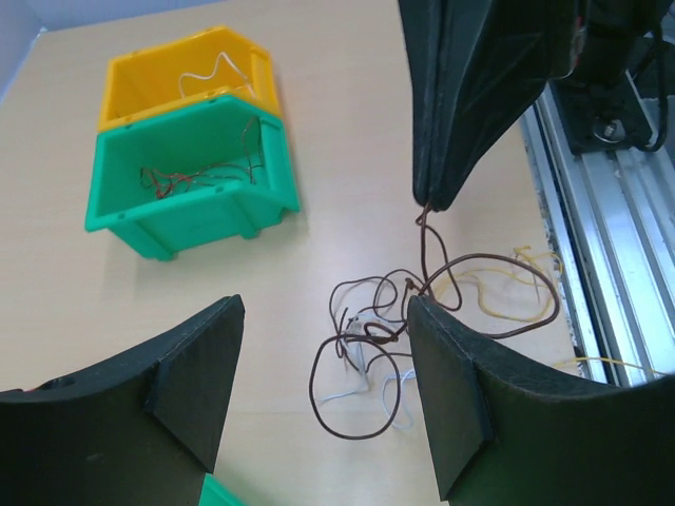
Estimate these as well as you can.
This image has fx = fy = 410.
Q: Along whichever side is longest, how long is the green plastic bin near (218,136) in cm? Answer in JSON.
A: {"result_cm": 19}
Q: What's the range from the camera to the yellow bin near (153,81) in cm? Answer in JSON.
A: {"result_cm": 48}
Q: camera to the green plastic bin near (218,136) distance pls
Answer in cm. Answer in JSON.
A: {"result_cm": 43}
